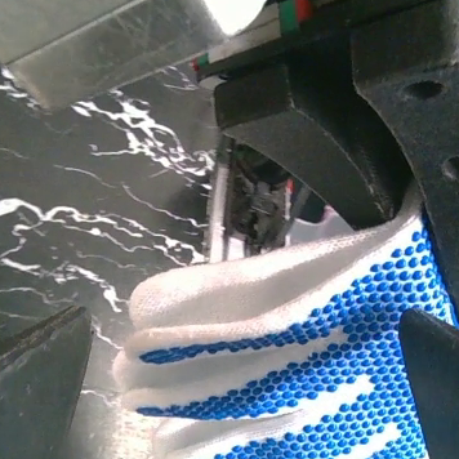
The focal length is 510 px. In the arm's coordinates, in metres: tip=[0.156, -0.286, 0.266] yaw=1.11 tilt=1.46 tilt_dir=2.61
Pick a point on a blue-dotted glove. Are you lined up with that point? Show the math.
Blue-dotted glove: pixel (270, 355)
Where the gripper would land, going straight down: (244, 319)
Offset right in the picture: about 0.009 m
Offset up in the picture: about -0.009 m
Picture right, in the arm's axes = (cos(yaw), sin(yaw)) = (cos(1.11), sin(1.11)) = (0.445, 0.896)
Picture up, in the arm's axes = (-sin(yaw), cos(yaw)) = (-0.896, 0.445)
Move = offset right * picture right + offset up * picture up = 0.009 * (0.445, 0.896) + (-0.009) * (-0.896, 0.445) = (0.012, 0.004) m
Goal = tip + move = (0.156, -0.286) + (0.012, 0.004) = (0.168, -0.282) m
Distance to move = sqrt(0.012^2 + 0.004^2) = 0.013 m
Lined up (within 0.02 m)? 0.013 < 0.02, so yes
